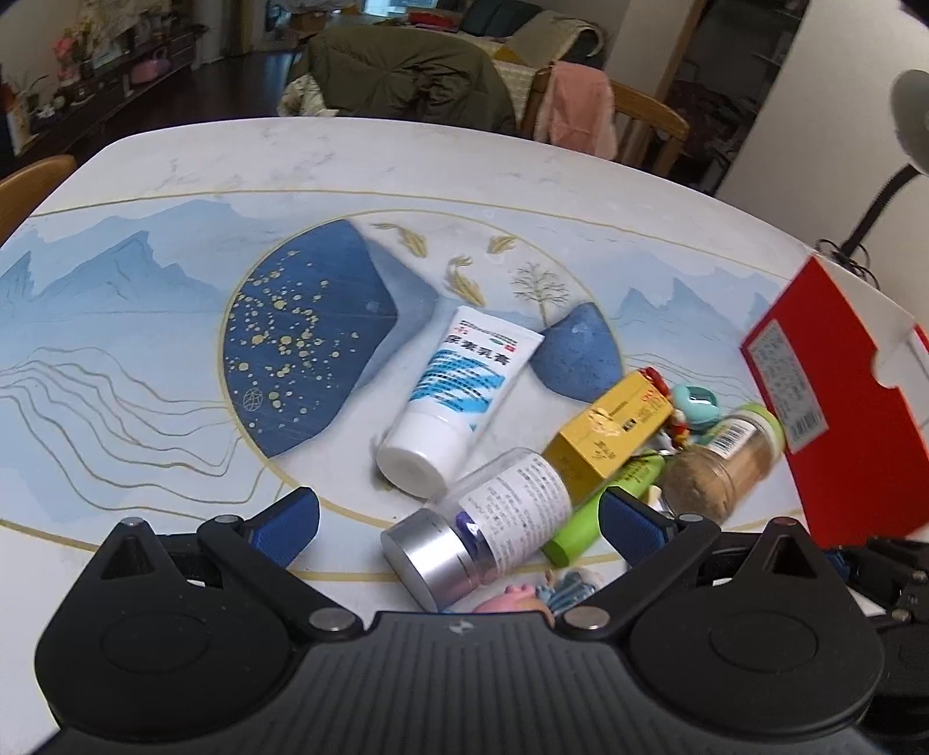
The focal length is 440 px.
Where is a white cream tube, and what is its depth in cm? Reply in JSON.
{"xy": [482, 352], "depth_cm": 22.5}
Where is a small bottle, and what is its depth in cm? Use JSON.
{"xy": [501, 512], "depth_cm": 15.3}
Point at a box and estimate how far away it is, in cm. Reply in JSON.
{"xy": [834, 386], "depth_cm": 21.8}
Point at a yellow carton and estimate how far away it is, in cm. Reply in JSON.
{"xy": [595, 444], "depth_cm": 19.2}
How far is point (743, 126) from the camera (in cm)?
253.7
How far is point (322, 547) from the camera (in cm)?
17.1
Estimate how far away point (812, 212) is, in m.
0.72
